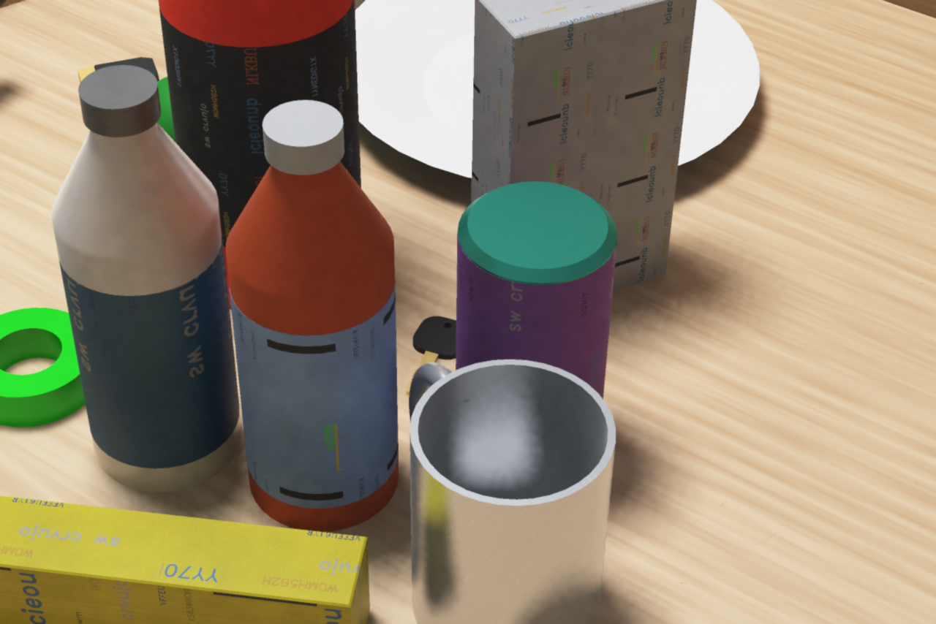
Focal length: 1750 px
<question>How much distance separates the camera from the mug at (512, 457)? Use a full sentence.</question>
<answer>By my estimate, the mug at (512, 457) is 72.0 cm from the camera.</answer>
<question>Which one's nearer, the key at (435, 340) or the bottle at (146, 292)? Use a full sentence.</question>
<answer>In this photo, of the key at (435, 340) and the bottle at (146, 292), the one closer to the camera is the bottle.</answer>
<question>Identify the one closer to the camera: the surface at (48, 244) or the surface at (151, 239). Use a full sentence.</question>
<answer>The surface at (48, 244) and the surface at (151, 239) differ in depth, and the closer of them is the surface at (151, 239).</answer>
